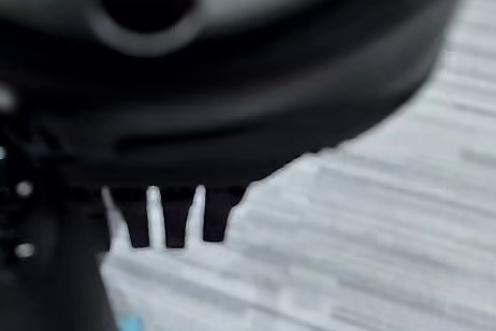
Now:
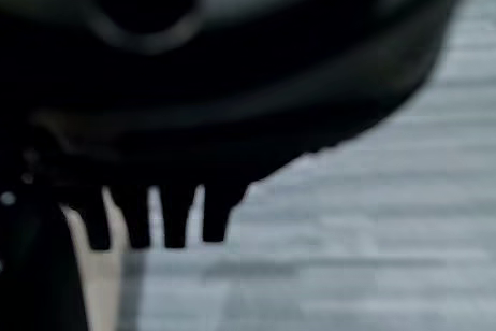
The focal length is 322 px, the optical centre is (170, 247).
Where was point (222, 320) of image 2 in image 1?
[157, 323]
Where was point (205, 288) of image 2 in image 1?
[155, 287]
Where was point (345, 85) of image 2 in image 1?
on the gripper
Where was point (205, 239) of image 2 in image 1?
on the gripper
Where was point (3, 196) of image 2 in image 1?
on the gripper
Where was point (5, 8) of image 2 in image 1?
on the gripper
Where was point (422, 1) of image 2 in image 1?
on the gripper
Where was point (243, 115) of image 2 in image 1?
on the gripper
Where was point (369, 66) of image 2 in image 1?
on the gripper
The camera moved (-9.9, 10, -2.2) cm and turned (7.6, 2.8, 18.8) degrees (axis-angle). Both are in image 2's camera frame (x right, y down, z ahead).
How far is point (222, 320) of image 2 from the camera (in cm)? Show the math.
Same point in image 1: (157, 323)
Lens distortion: small
Without the rotation = (157, 323) rotated by (-7.6, -2.8, -18.8) degrees = (174, 372)
Shift in y = 372 - 320 = 52 px
Pixels from centre = 372 - 247 = 125 px
Depth = (focal length * move down - pixels from centre * move ahead) / shift = (322 * 10 - 125 * (-2.2)) / 52 = (3220 - (-275)) / 52 = 3495 / 52 = 67.2 cm
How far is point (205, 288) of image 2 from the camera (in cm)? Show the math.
Same point in image 1: (155, 287)
Lens distortion: small
Without the rotation = (155, 287) rotated by (-7.6, -2.8, -18.8) degrees = (160, 336)
Shift in y = 336 - 288 = 48 px
Pixels from centre = 336 - 247 = 89 px
Depth = (focal length * move down - pixels from centre * move ahead) / shift = (322 * 10 - 89 * (-2.2)) / 48 = (3220 - (-195.8)) / 48 = 3415.8 / 48 = 71.2 cm
